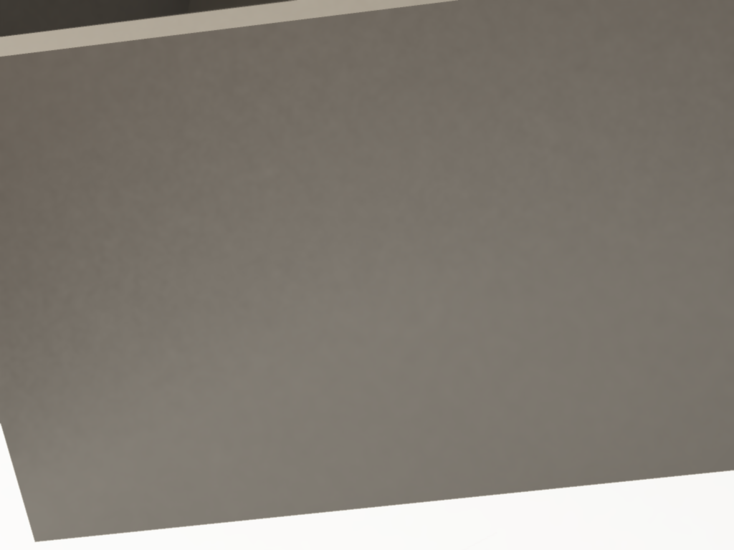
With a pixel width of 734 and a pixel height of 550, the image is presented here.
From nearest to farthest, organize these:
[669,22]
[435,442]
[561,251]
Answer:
[669,22] → [561,251] → [435,442]

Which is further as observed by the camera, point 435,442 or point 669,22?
point 435,442

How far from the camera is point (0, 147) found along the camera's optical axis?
390 millimetres

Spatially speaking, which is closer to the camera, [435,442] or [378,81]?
[378,81]

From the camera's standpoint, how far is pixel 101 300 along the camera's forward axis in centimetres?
40.9

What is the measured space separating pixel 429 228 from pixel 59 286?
0.259 feet

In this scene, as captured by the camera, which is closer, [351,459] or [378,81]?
[378,81]

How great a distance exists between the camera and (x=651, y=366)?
416 mm

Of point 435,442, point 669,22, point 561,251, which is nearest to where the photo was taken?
point 669,22

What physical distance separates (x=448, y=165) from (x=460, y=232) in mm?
16

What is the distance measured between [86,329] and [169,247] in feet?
0.091

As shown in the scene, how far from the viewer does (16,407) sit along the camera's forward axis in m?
0.423

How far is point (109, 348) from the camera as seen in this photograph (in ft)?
1.361

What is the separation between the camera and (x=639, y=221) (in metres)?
0.397

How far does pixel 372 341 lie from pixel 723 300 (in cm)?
7.5

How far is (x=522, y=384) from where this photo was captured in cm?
41.9

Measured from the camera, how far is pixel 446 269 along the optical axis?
1.325ft

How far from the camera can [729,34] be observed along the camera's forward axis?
1.232ft

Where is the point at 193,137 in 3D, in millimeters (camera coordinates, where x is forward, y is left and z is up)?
(388, 35, 28)

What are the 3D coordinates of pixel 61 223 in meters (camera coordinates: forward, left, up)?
(0.399, 0.063, 0.011)

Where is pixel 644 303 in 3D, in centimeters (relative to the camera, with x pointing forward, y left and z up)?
(40.8, -5.8, -0.6)

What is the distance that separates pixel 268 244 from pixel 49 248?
46 mm

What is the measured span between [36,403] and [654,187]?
0.141 meters
